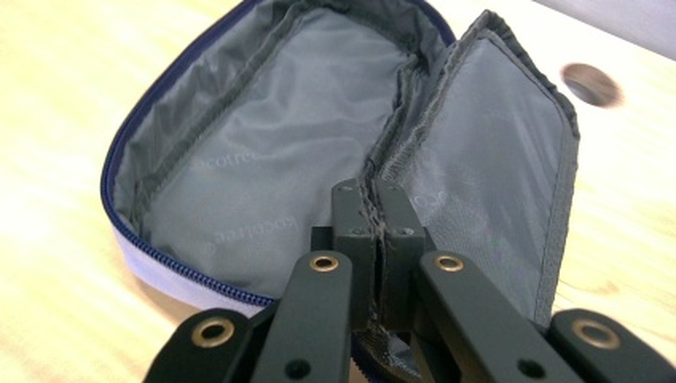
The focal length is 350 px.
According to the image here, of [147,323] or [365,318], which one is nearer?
[365,318]

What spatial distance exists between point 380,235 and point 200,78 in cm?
15.4

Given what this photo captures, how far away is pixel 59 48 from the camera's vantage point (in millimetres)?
214

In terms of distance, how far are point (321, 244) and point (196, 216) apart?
10.0 centimetres

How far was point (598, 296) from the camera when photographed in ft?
0.579

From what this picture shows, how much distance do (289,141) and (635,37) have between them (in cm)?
32.9

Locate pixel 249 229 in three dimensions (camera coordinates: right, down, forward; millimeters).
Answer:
(-42, 18, 164)

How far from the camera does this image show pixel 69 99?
196mm

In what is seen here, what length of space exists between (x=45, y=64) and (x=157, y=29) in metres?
0.068

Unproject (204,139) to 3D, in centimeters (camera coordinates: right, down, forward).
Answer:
(-7.2, -2.8, 18.8)

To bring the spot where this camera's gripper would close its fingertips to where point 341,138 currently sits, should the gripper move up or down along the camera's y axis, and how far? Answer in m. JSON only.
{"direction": "up", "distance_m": 0.037}

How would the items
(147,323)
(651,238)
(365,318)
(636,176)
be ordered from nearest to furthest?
(365,318), (147,323), (651,238), (636,176)

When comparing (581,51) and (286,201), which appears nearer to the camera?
(286,201)

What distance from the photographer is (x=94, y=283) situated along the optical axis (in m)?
0.150

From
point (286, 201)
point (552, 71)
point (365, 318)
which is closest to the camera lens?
point (365, 318)

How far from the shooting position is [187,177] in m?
0.176

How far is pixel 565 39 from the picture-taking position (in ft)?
0.950

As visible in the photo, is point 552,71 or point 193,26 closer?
point 193,26

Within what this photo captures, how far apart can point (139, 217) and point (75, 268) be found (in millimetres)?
33

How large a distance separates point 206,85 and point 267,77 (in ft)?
0.124

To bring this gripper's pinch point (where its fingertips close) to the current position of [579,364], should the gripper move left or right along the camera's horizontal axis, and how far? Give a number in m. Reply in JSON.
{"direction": "right", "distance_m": 0.028}

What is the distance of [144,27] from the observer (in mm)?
233

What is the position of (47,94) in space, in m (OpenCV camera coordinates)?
(-0.165, -0.055, 0.195)

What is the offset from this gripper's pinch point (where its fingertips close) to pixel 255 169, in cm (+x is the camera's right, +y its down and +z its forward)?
(-5.1, -1.8, 6.9)

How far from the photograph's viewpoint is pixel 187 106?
0.607 ft

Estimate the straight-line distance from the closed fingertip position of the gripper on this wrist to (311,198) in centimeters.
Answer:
6.8

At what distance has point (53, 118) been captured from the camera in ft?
0.619
